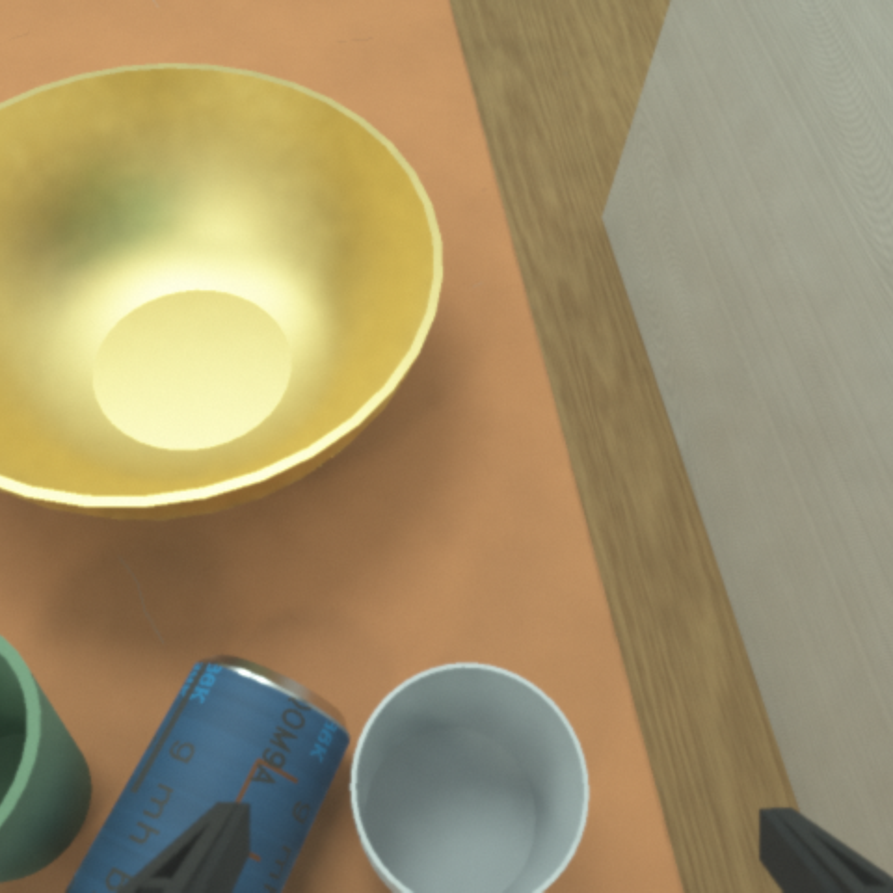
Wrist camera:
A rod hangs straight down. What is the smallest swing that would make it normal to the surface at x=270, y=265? 38°
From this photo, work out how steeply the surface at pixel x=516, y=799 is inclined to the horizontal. 0°
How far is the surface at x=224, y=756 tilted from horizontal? 0°
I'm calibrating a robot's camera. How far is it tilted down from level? 60°
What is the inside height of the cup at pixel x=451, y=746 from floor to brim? 63 mm
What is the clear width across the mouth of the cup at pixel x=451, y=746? 59 mm
